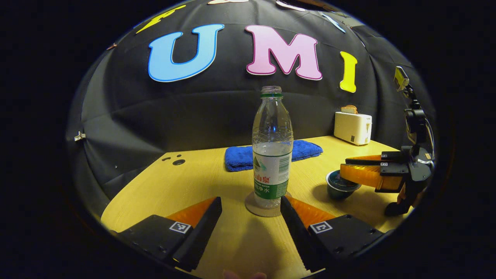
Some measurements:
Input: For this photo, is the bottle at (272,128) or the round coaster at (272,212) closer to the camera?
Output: the bottle
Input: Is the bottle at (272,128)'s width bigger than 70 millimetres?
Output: no
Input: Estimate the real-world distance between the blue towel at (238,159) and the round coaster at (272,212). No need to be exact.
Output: 220 millimetres
